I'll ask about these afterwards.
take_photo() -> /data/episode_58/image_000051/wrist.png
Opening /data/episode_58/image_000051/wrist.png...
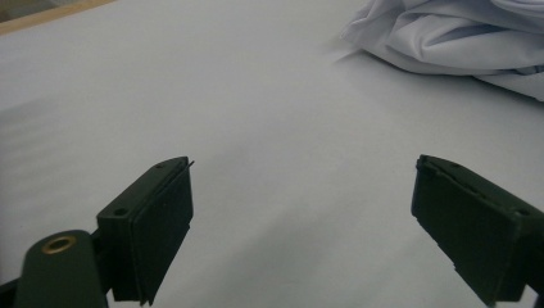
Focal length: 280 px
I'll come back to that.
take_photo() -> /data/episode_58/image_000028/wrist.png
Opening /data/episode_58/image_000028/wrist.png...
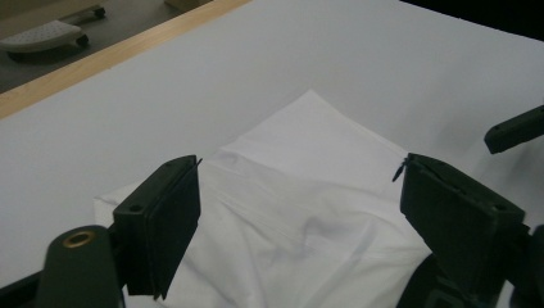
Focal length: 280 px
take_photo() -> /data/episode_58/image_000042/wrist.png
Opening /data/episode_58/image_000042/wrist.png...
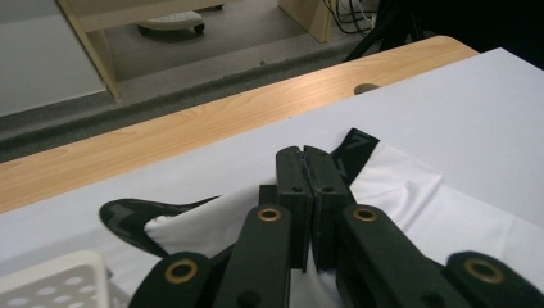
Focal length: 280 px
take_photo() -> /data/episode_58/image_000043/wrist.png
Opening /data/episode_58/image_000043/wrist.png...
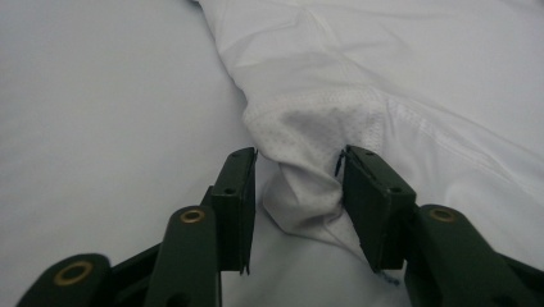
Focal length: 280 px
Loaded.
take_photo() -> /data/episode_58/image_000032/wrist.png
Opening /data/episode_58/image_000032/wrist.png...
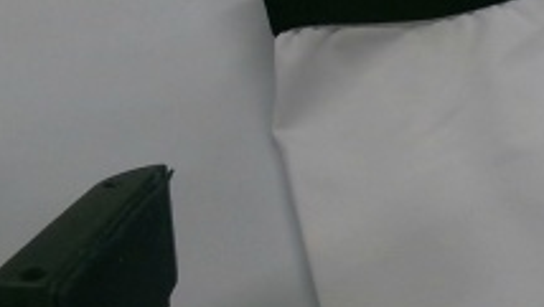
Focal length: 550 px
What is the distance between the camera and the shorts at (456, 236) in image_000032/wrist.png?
Seen from the camera, the shorts at (456, 236) in image_000032/wrist.png lies at a depth of 13.5 cm.
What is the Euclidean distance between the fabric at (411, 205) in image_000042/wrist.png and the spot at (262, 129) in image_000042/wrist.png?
The distance separating the fabric at (411, 205) in image_000042/wrist.png and the spot at (262, 129) in image_000042/wrist.png is roughly 18.5 cm.
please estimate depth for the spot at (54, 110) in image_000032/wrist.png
From the lens, the spot at (54, 110) in image_000032/wrist.png is about 17.1 cm away.
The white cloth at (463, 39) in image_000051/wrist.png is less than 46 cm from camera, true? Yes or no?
yes
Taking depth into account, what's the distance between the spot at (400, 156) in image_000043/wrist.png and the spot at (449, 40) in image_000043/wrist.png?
The distance from the spot at (400, 156) in image_000043/wrist.png to the spot at (449, 40) in image_000043/wrist.png is 9.2 cm.
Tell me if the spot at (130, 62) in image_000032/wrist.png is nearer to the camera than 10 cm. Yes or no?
no
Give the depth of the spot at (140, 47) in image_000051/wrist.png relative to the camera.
Judging by eye, the spot at (140, 47) in image_000051/wrist.png is 25.4 cm from the camera.
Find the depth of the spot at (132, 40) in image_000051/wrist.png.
The spot at (132, 40) in image_000051/wrist.png is at a depth of 26.3 cm.
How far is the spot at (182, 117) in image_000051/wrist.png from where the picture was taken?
Judging by eye, the spot at (182, 117) in image_000051/wrist.png is 19.5 cm from the camera.
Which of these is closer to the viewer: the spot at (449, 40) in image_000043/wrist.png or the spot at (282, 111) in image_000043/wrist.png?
Comparing the spot at (449, 40) in image_000043/wrist.png and the spot at (282, 111) in image_000043/wrist.png, the smaller distance from the camera belongs to the spot at (282, 111) in image_000043/wrist.png.
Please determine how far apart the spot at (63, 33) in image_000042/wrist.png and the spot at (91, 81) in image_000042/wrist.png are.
The spot at (63, 33) in image_000042/wrist.png and the spot at (91, 81) in image_000042/wrist.png sit about 22.0 cm from each other.
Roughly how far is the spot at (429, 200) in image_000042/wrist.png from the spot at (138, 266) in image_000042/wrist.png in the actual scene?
Measured point to point, the spot at (429, 200) in image_000042/wrist.png and the spot at (138, 266) in image_000042/wrist.png are 28.4 cm apart.
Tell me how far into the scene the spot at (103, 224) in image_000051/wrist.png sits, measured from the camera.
In camera coordinates, the spot at (103, 224) in image_000051/wrist.png has a depth of 6.1 cm.
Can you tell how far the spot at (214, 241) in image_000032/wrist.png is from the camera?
The spot at (214, 241) in image_000032/wrist.png appears at a camera distance of 14.2 cm.
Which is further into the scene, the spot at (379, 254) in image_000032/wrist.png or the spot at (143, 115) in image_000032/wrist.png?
Between the spot at (379, 254) in image_000032/wrist.png and the spot at (143, 115) in image_000032/wrist.png, the object deeper in the scene is the spot at (143, 115) in image_000032/wrist.png.
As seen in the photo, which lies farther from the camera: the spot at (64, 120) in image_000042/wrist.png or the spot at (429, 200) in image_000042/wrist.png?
Between the spot at (64, 120) in image_000042/wrist.png and the spot at (429, 200) in image_000042/wrist.png, the one lying at greater depth is the spot at (64, 120) in image_000042/wrist.png.
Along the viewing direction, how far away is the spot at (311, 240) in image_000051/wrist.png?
The spot at (311, 240) in image_000051/wrist.png has a depth from the camera of 13.8 cm.
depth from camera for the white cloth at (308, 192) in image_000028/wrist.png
In camera coordinates, the white cloth at (308, 192) in image_000028/wrist.png has a depth of 23.1 cm.
